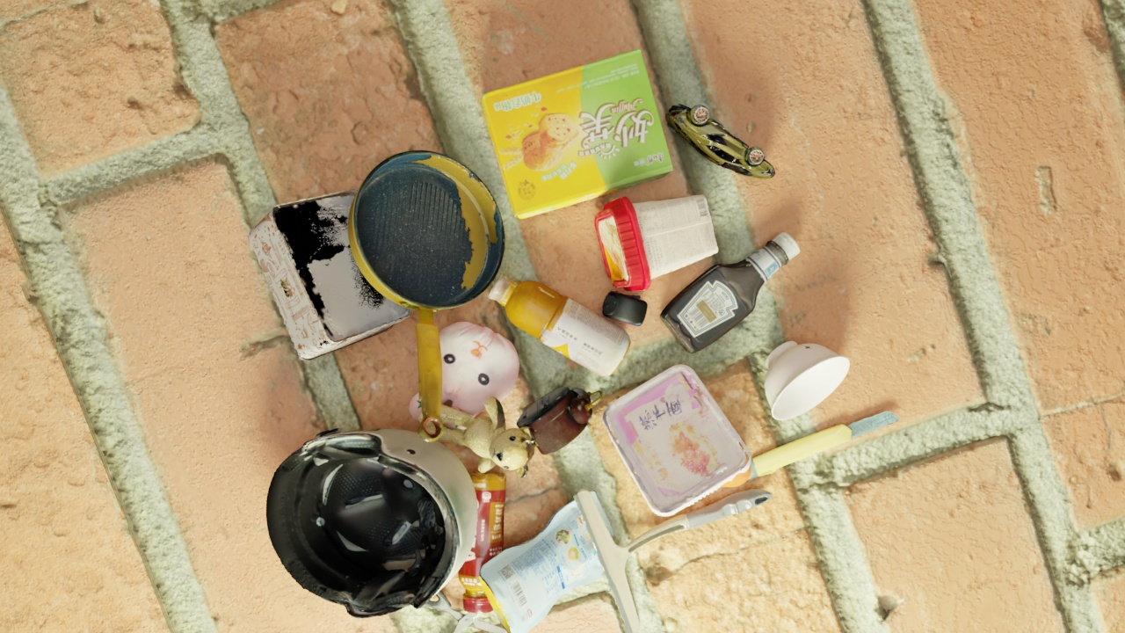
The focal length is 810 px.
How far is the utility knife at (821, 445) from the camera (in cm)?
107.7
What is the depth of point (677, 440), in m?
0.987
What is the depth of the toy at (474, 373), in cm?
104.9
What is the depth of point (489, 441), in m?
0.973
